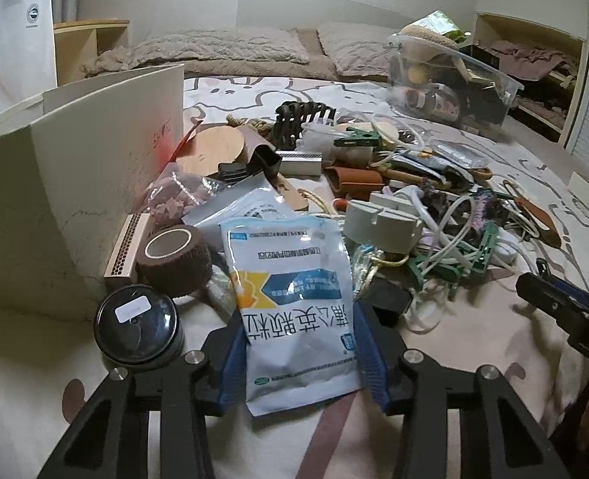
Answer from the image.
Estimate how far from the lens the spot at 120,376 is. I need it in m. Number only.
0.062

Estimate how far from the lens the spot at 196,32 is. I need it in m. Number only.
0.717

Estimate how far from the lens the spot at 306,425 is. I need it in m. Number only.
0.095

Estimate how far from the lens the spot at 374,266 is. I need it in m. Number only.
0.143

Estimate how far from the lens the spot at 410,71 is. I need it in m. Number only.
0.530

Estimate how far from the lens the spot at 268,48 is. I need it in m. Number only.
0.746

